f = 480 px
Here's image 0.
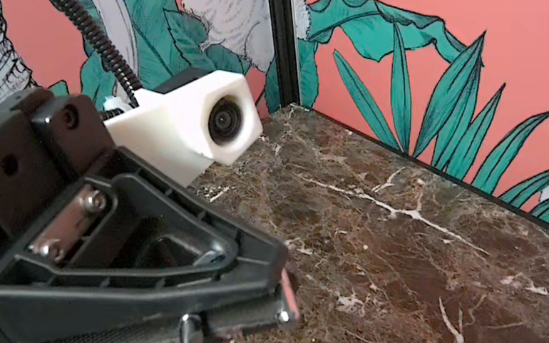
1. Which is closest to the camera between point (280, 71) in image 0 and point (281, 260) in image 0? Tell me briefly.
Looks like point (281, 260) in image 0.
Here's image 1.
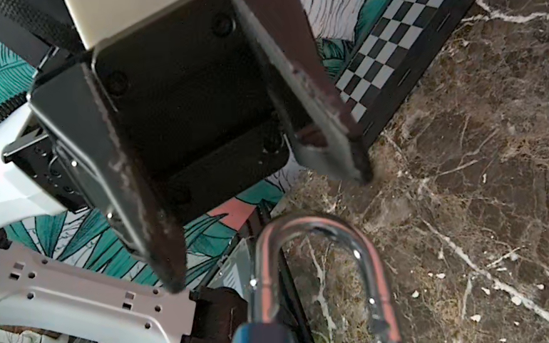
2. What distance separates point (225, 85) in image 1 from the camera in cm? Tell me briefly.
Roughly 17.7 centimeters.
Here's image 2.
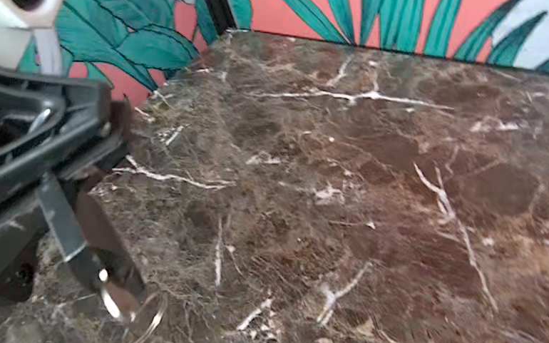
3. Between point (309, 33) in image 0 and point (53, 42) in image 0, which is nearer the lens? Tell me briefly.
Looks like point (53, 42) in image 0.
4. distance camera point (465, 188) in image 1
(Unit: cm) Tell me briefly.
Maybe 47.6 centimeters.
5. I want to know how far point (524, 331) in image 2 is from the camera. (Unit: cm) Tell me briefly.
35.3 centimeters.
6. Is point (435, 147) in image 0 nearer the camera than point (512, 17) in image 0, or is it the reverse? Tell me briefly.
Point (512, 17) in image 0 is closest.
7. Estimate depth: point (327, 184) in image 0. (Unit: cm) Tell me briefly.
69.6 centimeters or so.
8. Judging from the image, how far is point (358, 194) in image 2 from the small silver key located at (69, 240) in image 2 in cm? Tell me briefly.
They're about 39.3 centimeters apart.
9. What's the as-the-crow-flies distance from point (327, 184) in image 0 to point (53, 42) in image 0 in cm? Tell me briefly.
approx 42.9 centimeters
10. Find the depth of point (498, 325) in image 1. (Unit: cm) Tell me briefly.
38.7 centimeters or so.
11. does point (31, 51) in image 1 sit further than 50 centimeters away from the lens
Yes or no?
No.
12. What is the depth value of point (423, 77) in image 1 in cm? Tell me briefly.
The camera is 61.2 centimeters from point (423, 77) in image 1.
